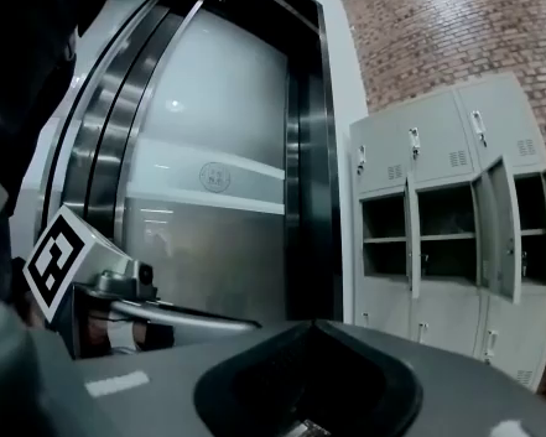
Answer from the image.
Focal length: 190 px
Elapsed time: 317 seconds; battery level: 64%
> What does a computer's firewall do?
It blocks unwanted network traffic.
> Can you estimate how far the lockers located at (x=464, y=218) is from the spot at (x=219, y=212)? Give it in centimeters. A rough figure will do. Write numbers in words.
One hundred eighteen centimetres
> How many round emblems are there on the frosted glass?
There is one round emblem on the glass.
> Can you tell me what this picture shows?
A wide-angle view from a gripper-mounted camera shows a frosted glass door with a metal frame next to grey metal storage units and a brick wall.
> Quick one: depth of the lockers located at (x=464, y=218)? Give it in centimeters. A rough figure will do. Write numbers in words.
Sixty-one centimetres
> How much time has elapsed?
317 seconds
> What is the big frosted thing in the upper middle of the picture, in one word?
Door
